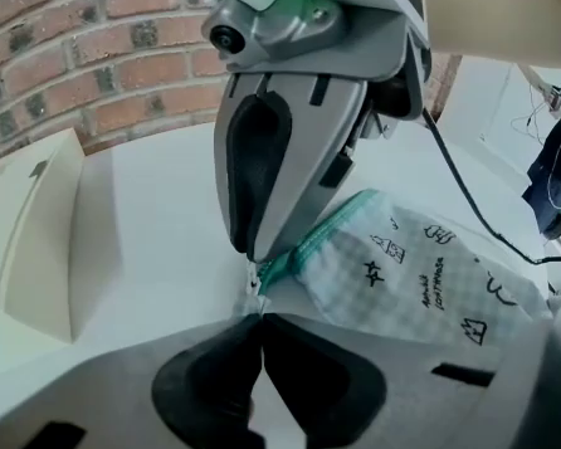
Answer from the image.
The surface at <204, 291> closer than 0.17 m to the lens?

yes

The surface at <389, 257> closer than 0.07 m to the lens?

no

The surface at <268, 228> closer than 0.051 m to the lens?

no

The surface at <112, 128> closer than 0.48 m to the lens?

yes

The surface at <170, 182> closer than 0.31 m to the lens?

yes

